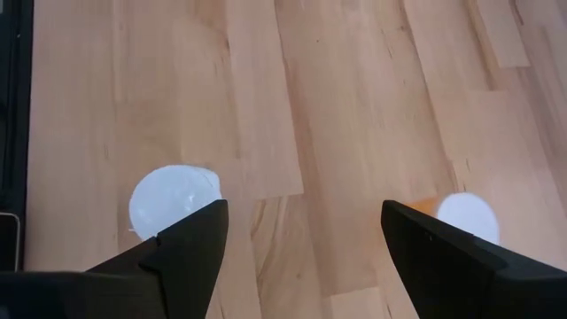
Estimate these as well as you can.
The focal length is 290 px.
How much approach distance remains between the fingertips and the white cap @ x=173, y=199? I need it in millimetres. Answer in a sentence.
Depth-wise, along the approach, the white cap @ x=173, y=199 lies in front of the fingers by 21 mm.

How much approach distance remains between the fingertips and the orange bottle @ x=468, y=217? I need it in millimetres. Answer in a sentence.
Depth-wise, along the approach, the orange bottle @ x=468, y=217 lies in front of the fingers by 58 mm.

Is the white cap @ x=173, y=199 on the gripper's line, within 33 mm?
no

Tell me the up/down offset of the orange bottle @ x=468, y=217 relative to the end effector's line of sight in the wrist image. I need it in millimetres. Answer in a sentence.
According to the wrist camera, the orange bottle @ x=468, y=217 sits relative to the claw's center line at 39 mm down.

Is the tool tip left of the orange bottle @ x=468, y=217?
yes

